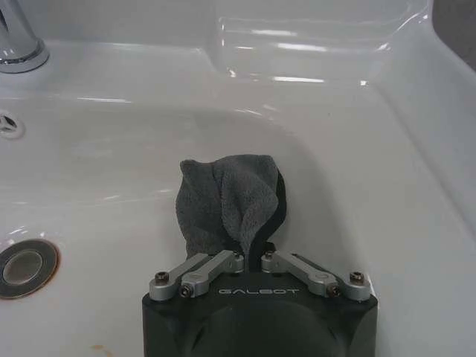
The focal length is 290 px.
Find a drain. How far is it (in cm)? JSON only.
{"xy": [28, 263], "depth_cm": 27.9}
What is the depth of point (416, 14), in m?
0.293
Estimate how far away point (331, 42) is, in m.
0.297
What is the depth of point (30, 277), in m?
0.272
